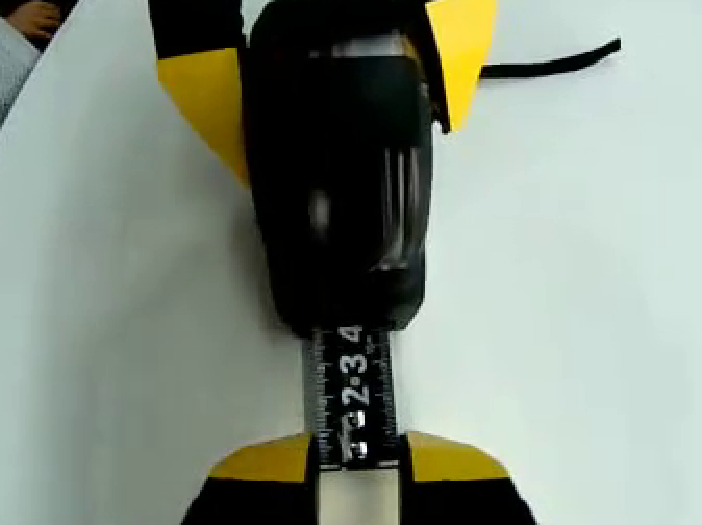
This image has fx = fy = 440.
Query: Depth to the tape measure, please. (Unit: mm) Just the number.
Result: 121
